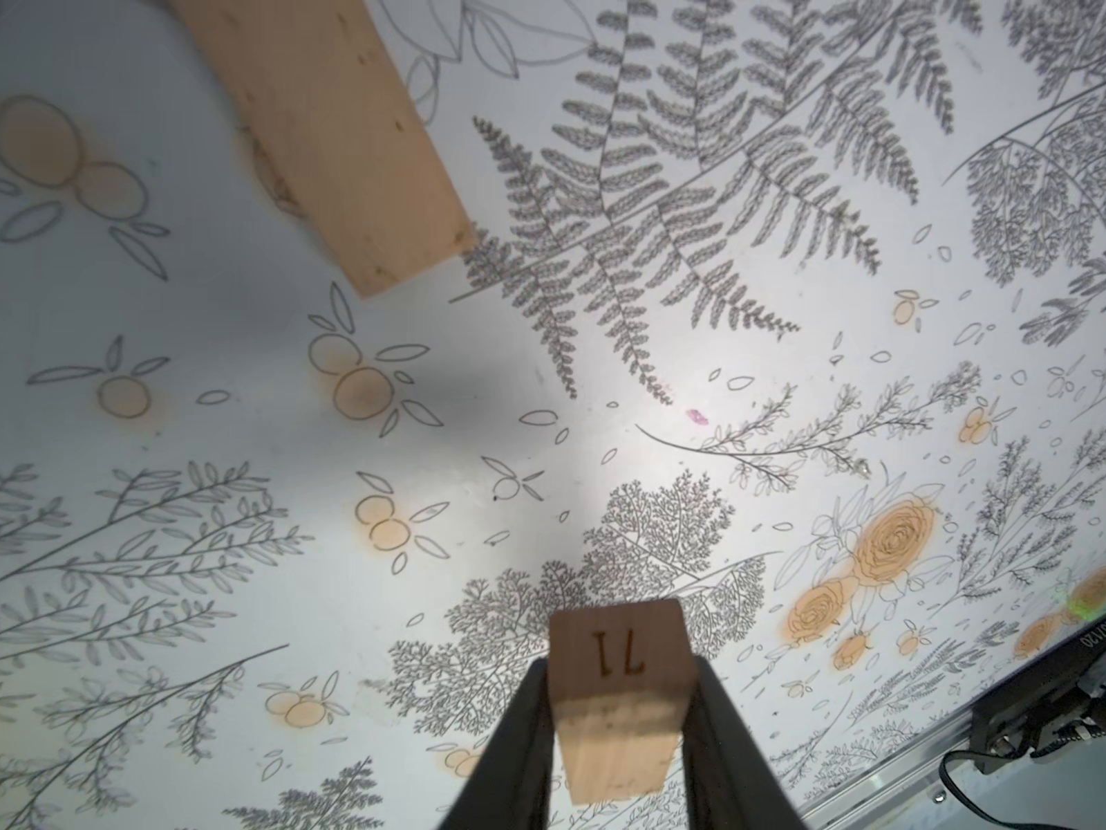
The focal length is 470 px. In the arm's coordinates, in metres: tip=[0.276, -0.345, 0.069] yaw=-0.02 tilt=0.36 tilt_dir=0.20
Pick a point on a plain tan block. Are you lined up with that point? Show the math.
Plain tan block: pixel (621, 681)
Where the gripper would land: (613, 676)
Error right in the picture: about -0.002 m
Error up in the picture: about 0.008 m
Picture right, in the arm's axes = (cos(yaw), sin(yaw)) = (cos(-0.02), sin(-0.02)) = (1.000, -0.020)
Picture up, in the arm's axes = (-sin(yaw), cos(yaw)) = (0.020, 1.000)
Move = error right * picture right + error up * picture up = -0.002 * (1.000, -0.020) + 0.008 * (0.020, 1.000) = (-0.002, 0.008) m
Goal = tip + move = (0.276, -0.345) + (-0.002, 0.008) = (0.274, -0.337) m
Distance to move = sqrt((-0.002)^2 + 0.008^2) = 0.008 m
Lined up (within 0.02 m)? 0.008 < 0.02, so yes
